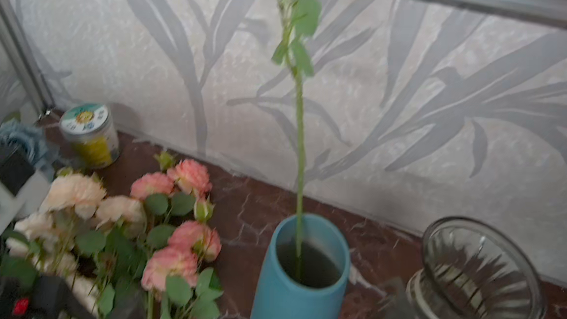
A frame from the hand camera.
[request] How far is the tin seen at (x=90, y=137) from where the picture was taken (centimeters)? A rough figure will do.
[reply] 57 cm.
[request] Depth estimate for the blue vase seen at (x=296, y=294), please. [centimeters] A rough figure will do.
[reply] 27 cm.
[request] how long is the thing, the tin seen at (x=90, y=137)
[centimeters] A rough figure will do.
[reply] 11 cm.
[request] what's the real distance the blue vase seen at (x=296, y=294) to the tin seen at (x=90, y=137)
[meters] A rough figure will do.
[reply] 0.45 m.
